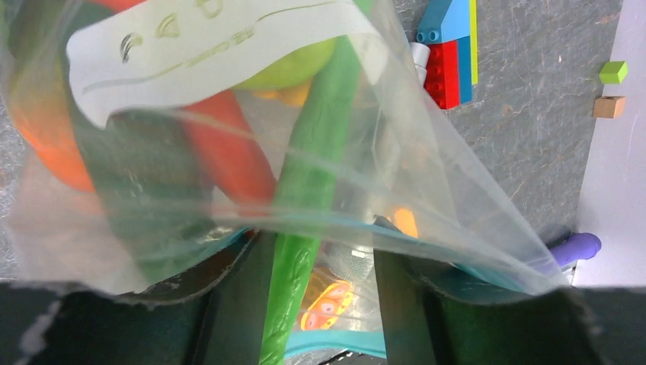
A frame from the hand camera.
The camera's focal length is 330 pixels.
1. Quick sanity check: is the white label at x=176, y=49 closer than 7 cm to the end effector tips?
No
2. hmm, the bag at x=219, y=117... left of my hand or right?
left
